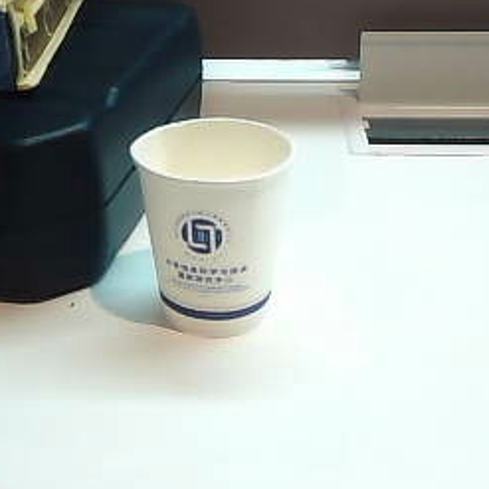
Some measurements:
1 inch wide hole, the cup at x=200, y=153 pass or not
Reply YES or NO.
NO
